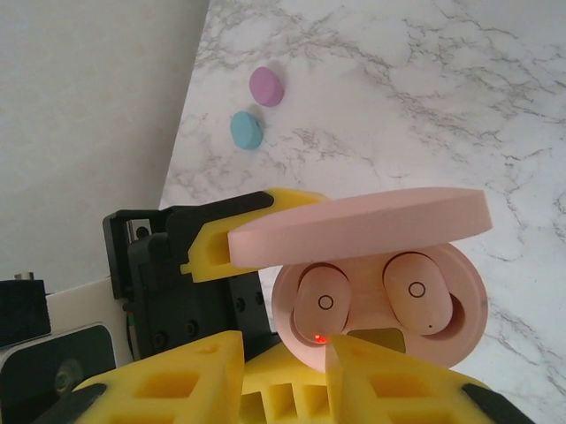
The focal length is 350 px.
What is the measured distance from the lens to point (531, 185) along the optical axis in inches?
11.99

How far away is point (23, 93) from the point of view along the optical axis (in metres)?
0.523

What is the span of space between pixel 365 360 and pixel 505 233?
0.304 meters

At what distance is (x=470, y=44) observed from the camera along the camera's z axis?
34.6 centimetres

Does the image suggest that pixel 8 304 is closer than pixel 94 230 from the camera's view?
Yes

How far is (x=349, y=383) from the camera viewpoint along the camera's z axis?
6.5 cm

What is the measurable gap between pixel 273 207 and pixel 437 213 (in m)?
0.060

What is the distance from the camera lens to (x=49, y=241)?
61.1 cm

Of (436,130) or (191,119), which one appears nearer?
(436,130)

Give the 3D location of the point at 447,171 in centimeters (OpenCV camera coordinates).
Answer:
(16.5, -4.3, 35.1)

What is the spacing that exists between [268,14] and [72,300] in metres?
0.539

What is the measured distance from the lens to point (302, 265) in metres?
0.103

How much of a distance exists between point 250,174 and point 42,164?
350 millimetres

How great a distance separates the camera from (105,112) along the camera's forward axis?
0.619 metres

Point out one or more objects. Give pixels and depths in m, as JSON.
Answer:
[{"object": "lid", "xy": [354, 225], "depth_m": 0.065}, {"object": "pink charging case", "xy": [464, 309], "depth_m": 0.089}]

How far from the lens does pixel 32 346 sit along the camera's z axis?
8.3 cm

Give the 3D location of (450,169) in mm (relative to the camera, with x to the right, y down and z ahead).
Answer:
(168, -46, 349)

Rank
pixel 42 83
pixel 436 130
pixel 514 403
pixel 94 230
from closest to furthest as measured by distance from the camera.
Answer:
pixel 514 403
pixel 436 130
pixel 42 83
pixel 94 230
